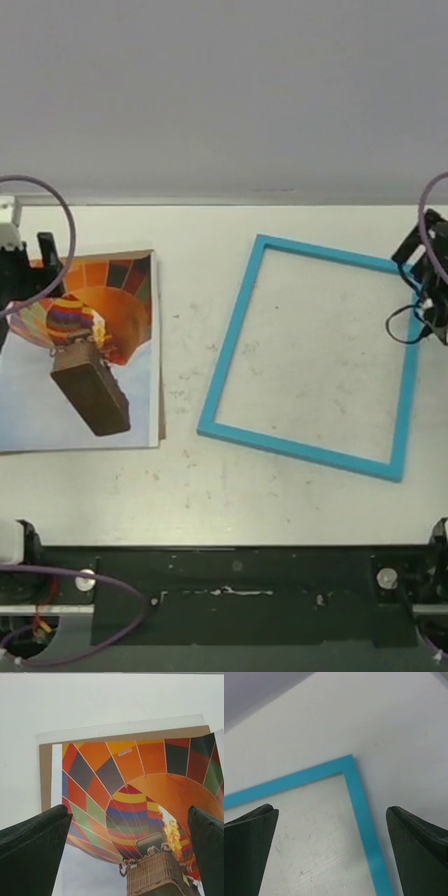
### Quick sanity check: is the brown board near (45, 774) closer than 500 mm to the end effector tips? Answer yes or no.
Yes.

